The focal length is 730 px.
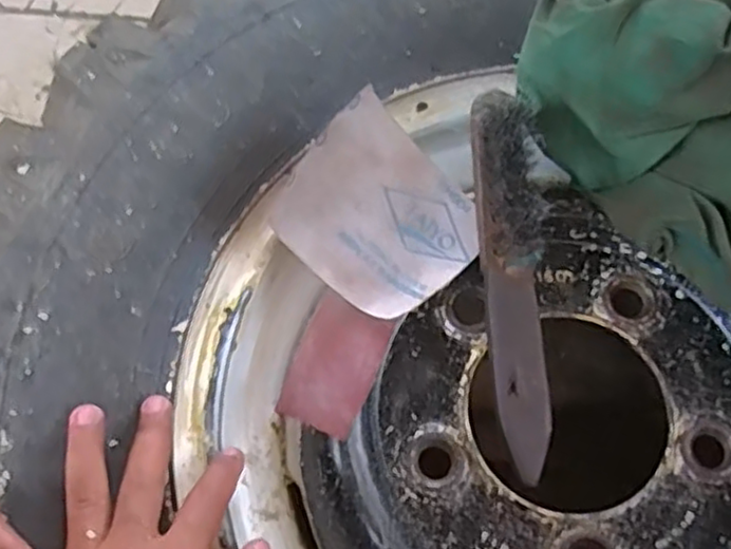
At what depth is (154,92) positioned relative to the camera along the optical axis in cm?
44.9

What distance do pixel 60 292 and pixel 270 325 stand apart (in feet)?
0.42

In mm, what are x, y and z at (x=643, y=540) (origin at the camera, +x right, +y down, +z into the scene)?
(152, 145, 401)

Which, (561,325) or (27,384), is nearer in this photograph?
(27,384)

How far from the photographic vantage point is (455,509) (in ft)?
1.34

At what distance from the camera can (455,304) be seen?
0.45 meters

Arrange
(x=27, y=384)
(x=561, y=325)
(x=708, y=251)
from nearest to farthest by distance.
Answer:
(x=27, y=384) → (x=708, y=251) → (x=561, y=325)

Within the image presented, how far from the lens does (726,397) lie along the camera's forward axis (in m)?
0.43

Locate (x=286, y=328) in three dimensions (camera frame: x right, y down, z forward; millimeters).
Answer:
(-51, 35, 471)

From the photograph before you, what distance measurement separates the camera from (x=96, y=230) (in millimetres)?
416

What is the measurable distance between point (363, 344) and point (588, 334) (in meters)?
0.25

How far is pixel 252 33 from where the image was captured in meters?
0.46

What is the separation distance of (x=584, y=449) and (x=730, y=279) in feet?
0.73

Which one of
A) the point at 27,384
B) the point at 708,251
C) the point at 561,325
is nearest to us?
the point at 27,384

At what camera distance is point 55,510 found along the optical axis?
0.36 metres

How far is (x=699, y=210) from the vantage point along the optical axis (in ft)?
1.40

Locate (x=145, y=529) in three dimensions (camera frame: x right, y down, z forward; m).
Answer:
(-0.104, 0.120, 0.344)

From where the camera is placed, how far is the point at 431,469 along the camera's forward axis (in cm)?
42.1

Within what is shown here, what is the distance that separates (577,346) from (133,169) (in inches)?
14.67

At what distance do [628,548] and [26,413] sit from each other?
328 millimetres

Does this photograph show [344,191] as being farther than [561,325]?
No

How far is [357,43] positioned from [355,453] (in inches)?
10.18

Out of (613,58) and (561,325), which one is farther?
(561,325)
